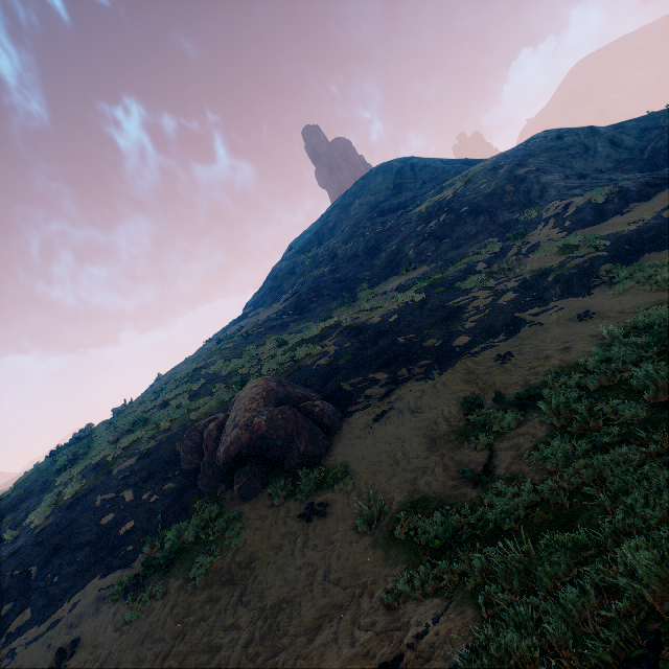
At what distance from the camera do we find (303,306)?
2742 centimetres

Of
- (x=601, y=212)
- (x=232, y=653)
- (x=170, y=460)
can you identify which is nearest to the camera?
(x=232, y=653)

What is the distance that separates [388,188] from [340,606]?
4043cm

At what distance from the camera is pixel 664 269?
10.1m

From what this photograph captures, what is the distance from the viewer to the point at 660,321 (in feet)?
24.0

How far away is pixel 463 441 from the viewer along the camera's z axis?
7.04 meters

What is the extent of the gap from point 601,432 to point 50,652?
12.1 m

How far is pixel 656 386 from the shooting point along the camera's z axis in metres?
5.04

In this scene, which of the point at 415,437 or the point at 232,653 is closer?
the point at 232,653

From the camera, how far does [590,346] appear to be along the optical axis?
8156mm

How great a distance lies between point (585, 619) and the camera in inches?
83.7

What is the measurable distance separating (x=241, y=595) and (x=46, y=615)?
698 centimetres

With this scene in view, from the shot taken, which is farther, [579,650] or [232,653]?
[232,653]

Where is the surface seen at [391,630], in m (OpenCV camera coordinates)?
(0.60, 3.10, 3.50)

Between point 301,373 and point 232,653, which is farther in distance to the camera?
point 301,373

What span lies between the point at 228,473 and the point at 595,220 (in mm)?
18962

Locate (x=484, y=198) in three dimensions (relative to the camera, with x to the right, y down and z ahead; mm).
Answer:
(10181, -9259, 22703)

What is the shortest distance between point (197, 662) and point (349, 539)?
2837 millimetres

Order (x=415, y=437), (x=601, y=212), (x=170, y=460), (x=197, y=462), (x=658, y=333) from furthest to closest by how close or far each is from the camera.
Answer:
(x=601, y=212) → (x=170, y=460) → (x=197, y=462) → (x=415, y=437) → (x=658, y=333)

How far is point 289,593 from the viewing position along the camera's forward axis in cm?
546

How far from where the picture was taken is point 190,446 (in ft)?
38.4

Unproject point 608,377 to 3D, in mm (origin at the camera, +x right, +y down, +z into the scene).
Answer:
(5076, 802, 6188)

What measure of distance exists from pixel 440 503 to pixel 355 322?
11135 millimetres
